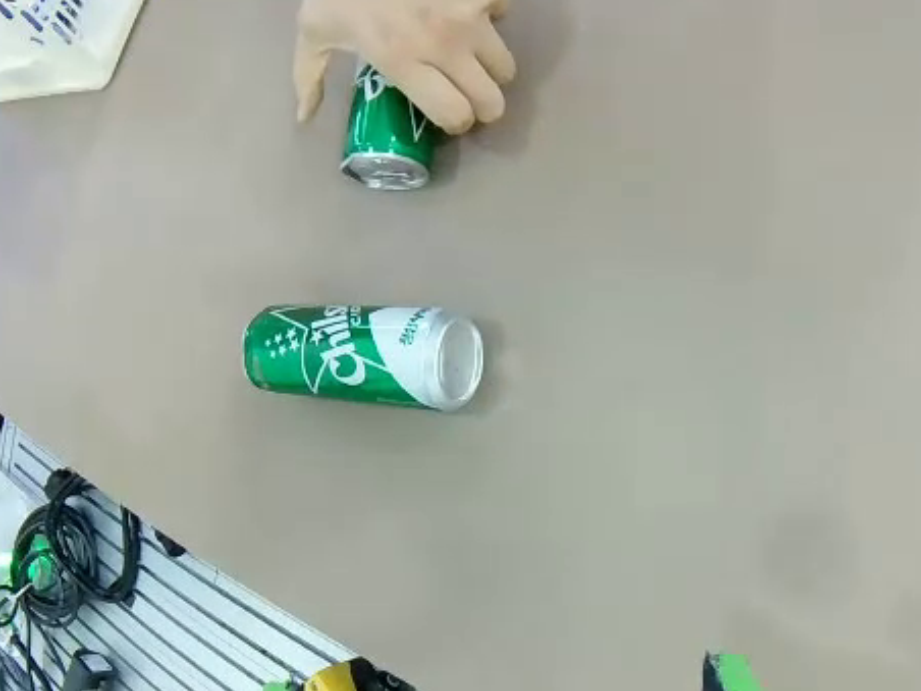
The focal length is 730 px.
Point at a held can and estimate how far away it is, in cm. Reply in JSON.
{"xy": [384, 141], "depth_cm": 36.2}
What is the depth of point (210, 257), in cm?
48.2
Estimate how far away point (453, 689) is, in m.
0.390
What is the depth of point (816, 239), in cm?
31.5
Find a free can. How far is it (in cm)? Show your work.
Pixel: (363, 353)
Opposite edges: (362, 402), (365, 306)
Size in the image = √((365 - 362)² + (402 - 306)²) = 96 px
True size ≈ 5.0 cm
Depth = focal length × true size / size in the image = 730 × 5.0 / 96 = 38.0 cm
